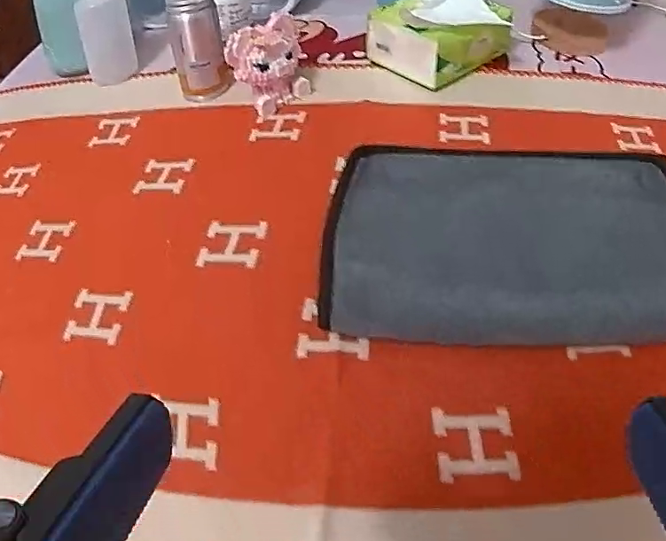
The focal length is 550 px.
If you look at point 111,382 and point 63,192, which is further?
point 63,192

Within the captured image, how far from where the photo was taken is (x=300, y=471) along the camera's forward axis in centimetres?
29.5

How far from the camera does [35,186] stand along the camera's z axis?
476 millimetres

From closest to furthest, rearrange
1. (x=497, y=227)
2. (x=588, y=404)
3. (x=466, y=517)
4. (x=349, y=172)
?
1. (x=466, y=517)
2. (x=588, y=404)
3. (x=497, y=227)
4. (x=349, y=172)

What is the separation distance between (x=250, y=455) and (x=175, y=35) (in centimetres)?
39.6

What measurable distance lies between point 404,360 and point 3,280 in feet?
1.093

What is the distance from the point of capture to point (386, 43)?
0.529m

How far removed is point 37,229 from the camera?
43.7cm

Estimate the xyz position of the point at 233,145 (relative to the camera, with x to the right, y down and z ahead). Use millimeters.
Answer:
(-93, -114, 489)

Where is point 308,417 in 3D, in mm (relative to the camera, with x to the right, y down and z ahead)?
(-16, 87, 317)

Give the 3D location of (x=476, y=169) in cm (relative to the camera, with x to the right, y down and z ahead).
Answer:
(11.7, -8.3, 43.2)

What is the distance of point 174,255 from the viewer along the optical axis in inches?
15.99

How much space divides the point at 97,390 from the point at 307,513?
0.161 meters

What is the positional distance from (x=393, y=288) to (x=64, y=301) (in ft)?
0.819

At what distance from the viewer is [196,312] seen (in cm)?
37.1

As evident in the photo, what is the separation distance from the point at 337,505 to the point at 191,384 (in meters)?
0.120

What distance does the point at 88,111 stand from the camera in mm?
551

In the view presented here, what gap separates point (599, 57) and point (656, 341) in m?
0.411

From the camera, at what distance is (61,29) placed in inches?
21.79

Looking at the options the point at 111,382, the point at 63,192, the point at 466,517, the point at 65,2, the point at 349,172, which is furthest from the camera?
the point at 65,2

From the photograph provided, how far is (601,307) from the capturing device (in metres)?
0.324

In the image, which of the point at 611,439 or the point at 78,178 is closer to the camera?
the point at 611,439

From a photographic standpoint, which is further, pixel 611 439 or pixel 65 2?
pixel 65 2
